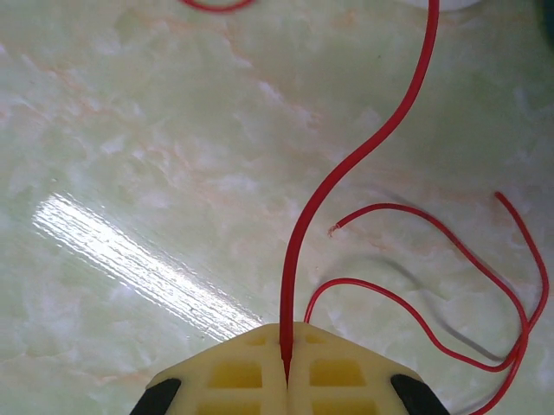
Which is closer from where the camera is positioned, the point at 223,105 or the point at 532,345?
the point at 223,105

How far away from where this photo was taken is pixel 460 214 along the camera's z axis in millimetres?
199

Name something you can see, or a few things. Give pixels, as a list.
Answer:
- loose red cable [346, 169]

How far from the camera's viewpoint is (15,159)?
7.37 inches

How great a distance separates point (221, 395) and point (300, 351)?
0.021 metres

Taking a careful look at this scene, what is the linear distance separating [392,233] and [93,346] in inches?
7.58

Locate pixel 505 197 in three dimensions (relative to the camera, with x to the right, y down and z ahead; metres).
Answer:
(0.135, -0.006, 0.199)

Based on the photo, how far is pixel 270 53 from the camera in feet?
0.606

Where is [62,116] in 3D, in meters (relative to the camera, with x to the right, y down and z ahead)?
(-0.120, -0.051, 0.185)

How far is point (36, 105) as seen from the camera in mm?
184

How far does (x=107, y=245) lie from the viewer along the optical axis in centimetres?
19.5

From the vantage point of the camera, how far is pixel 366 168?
0.194 m

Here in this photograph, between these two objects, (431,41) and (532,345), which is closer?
(431,41)

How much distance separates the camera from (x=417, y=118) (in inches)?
7.54

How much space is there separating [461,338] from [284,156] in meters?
0.158

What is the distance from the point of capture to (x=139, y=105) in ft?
0.610

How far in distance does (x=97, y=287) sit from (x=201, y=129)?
0.112 meters
